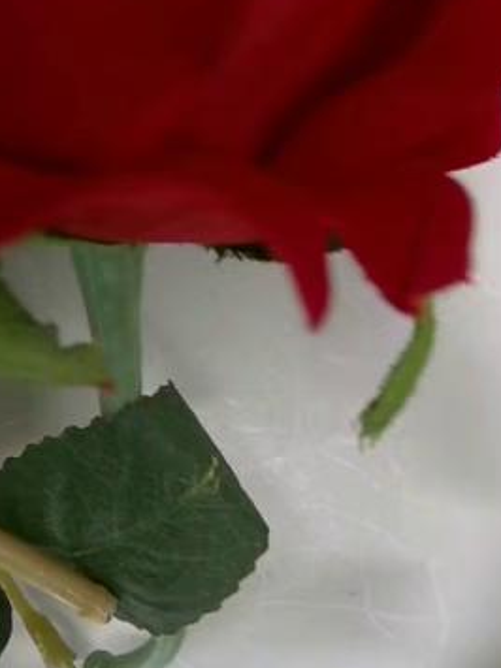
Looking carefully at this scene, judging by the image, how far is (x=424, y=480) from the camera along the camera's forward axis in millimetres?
111

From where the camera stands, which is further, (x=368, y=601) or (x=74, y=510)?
(x=368, y=601)

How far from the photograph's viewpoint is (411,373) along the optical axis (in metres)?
0.104

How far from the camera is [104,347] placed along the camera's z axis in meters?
0.096

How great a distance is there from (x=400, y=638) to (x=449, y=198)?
0.074 m

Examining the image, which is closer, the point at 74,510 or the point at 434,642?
the point at 74,510

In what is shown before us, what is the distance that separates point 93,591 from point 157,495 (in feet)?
0.050

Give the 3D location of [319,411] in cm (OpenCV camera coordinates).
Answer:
(1.0, 1.1, 10.5)

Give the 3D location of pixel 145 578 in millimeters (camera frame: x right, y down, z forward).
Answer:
(-13, 30, 91)

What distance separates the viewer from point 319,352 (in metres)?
0.101

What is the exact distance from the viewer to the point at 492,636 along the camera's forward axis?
0.125m

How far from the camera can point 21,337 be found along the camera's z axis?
0.091 metres

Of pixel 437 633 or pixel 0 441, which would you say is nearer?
pixel 0 441

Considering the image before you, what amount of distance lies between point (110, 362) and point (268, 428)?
0.024 metres

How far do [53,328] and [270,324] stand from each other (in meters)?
0.028

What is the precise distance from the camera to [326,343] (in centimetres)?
10.1

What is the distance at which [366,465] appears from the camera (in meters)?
0.109

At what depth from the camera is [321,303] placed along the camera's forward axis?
0.095m

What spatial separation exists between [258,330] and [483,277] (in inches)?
1.22

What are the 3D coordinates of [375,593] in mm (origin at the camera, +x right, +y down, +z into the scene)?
(20, 42, 118)

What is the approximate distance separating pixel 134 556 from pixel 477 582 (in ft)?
0.198
